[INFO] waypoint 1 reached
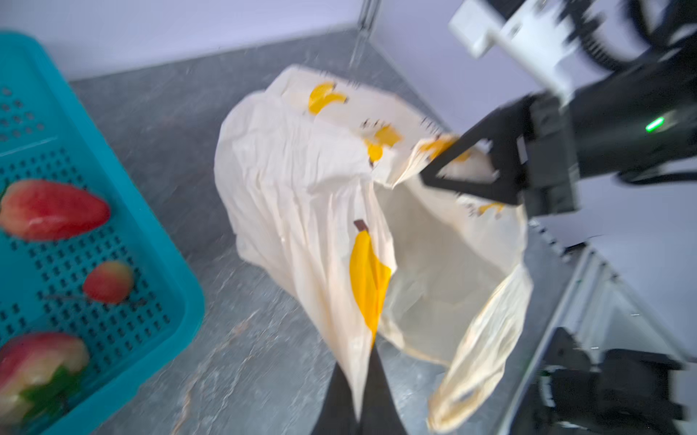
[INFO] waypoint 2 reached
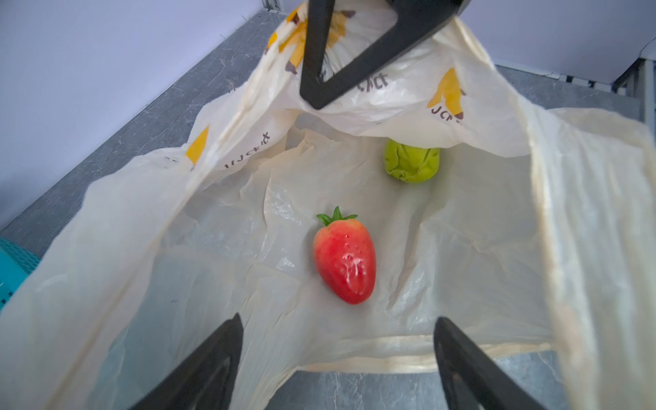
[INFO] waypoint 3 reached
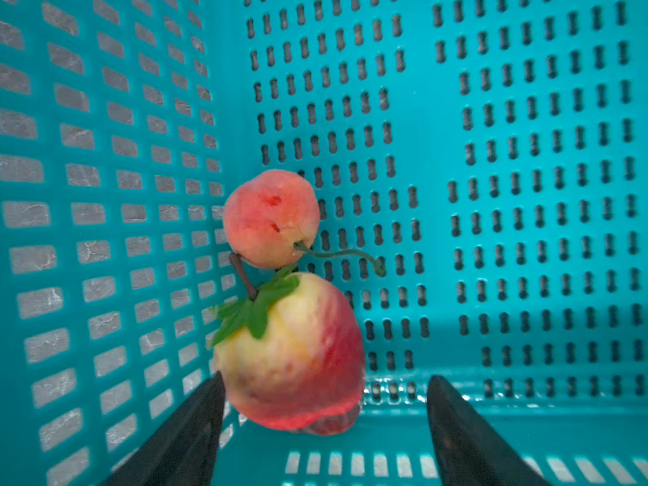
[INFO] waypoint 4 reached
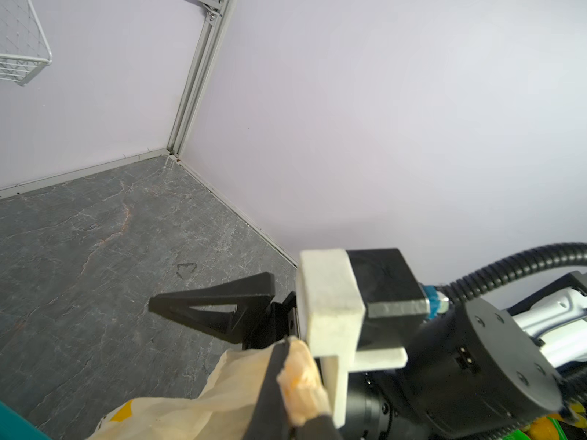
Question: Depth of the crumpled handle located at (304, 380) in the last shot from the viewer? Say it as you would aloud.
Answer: Three inches

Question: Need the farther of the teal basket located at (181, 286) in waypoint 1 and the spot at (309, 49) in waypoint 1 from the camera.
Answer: The spot at (309, 49) in waypoint 1

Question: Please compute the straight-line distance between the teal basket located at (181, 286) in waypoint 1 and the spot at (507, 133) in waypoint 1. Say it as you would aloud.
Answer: Ten inches

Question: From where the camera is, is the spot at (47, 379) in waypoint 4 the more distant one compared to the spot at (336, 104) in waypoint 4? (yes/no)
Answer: No

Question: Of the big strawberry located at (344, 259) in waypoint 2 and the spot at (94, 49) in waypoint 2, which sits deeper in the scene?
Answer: The spot at (94, 49) in waypoint 2

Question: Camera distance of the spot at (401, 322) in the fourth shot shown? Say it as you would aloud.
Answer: Four inches

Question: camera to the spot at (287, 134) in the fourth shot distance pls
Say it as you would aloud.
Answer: Twenty-six inches

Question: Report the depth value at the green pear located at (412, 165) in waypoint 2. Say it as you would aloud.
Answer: Ten inches

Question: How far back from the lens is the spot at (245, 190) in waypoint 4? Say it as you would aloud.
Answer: Thirty inches

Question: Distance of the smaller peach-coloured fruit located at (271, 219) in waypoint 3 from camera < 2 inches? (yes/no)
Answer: No

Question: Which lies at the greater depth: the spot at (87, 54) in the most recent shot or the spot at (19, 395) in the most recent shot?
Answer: The spot at (87, 54) in the most recent shot

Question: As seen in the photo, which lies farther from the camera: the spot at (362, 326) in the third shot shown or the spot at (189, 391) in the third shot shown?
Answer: The spot at (362, 326) in the third shot shown

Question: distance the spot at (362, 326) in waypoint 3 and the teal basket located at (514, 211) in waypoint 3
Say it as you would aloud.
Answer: Three inches

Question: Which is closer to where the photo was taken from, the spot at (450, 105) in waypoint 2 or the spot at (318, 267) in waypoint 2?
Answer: The spot at (450, 105) in waypoint 2

